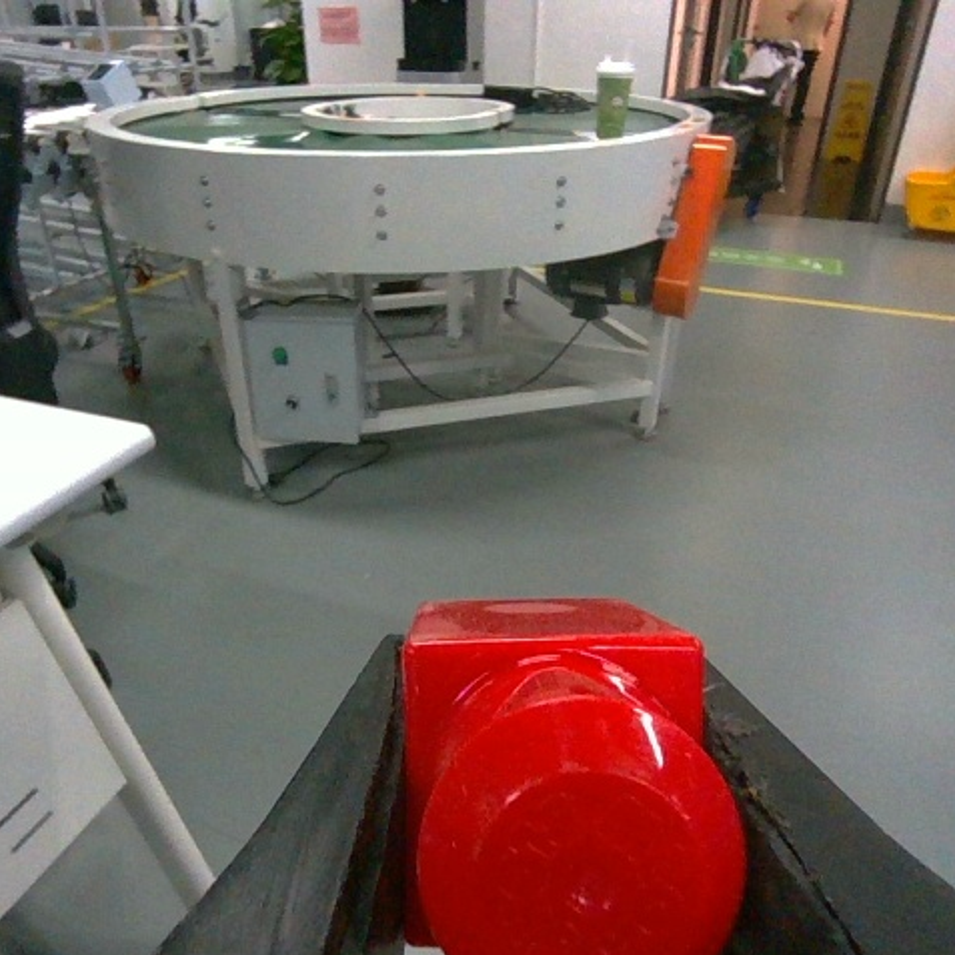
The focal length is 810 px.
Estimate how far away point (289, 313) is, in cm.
183.4
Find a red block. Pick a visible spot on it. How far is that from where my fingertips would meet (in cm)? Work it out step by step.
Where the fingertips would meet: at (525, 683), depth ≈ 10.1 cm
Red block: at (575, 831), depth ≈ 6.4 cm
Ahead = object depth - fingertip depth = 6.4 - 10.1 = -3.7 cm
Right of the fingertips ≈ 0.1 cm
Down from the fingertips ≈ 0.3 cm
Distance = √(ahead² + right² + down²) = √((-3.7)² + 0.1² + 0.3²) = 3.7 cm
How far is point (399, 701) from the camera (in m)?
0.088
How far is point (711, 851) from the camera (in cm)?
6.7
